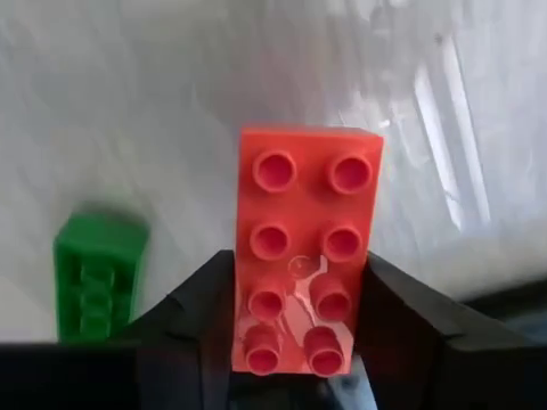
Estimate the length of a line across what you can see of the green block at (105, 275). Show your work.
Physical span ≈ 3.3 cm
Opposite edges: (55, 275), (138, 275)
Span in the image = 138 − 55 = 83 px
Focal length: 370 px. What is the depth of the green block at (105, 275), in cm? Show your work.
Depth = focal length × physical span / span in the image = 370 × 3.3 / 83 = 14.7 cm
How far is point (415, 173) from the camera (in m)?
0.14
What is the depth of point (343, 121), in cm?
13.2
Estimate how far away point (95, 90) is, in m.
0.13
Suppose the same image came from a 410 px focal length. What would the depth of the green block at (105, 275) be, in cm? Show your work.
Depth = focal length × physical span / span in the image = 410 × 3.3 / 83 = 16.3 cm
